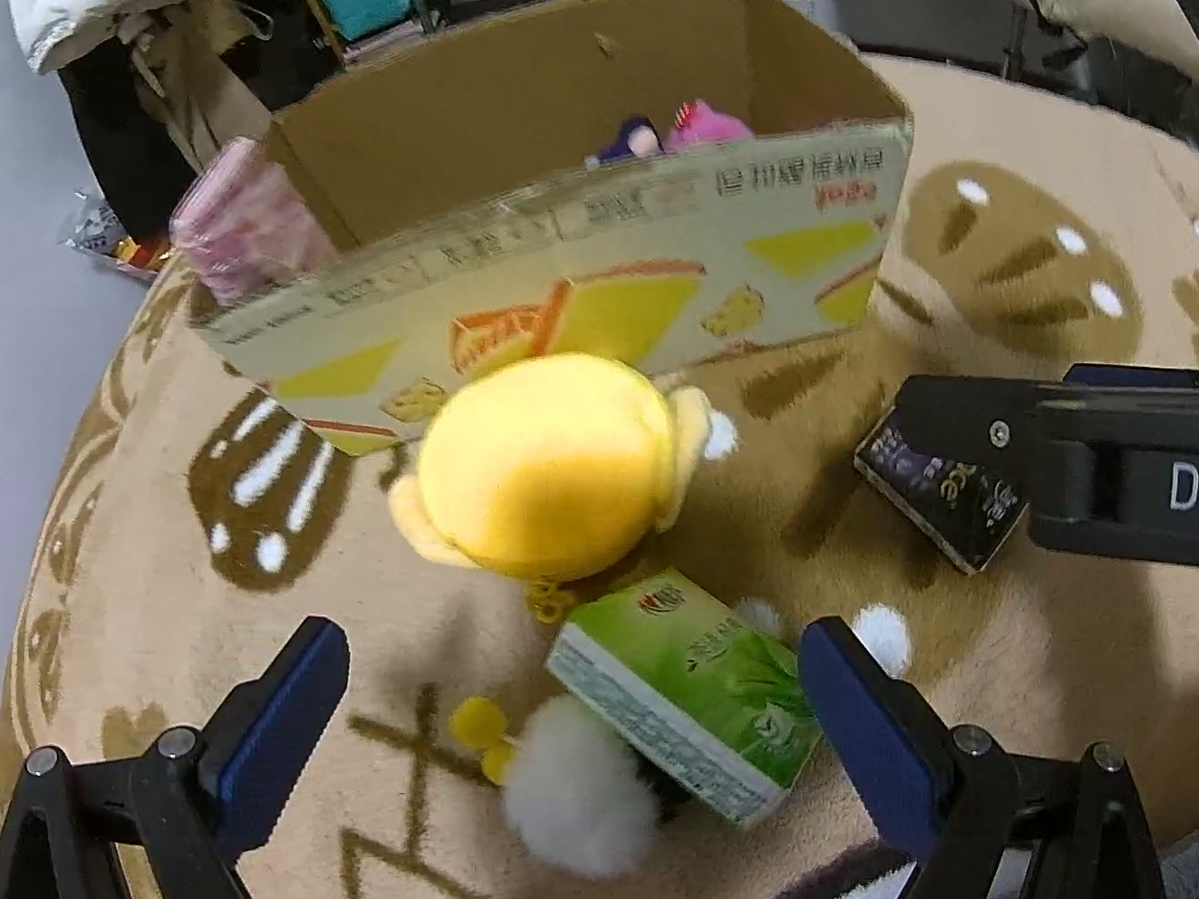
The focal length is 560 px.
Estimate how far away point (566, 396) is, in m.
0.18
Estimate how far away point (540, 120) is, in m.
0.24
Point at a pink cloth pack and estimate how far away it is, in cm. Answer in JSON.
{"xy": [242, 226], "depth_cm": 13.8}
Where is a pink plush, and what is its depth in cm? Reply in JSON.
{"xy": [700, 123], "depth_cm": 21.4}
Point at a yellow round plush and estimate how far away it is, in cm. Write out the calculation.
Location: (544, 471)
Endpoints: (417, 467), (673, 467)
Size in the image = 673 − 417 = 256 px
Actual size ≈ 8.5 cm
Depth = focal length × actual size / size in the image = 560 × 8.5 / 256 = 18.6 cm
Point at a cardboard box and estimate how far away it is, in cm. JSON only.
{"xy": [700, 692], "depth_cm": 12.7}
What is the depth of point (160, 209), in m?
0.78
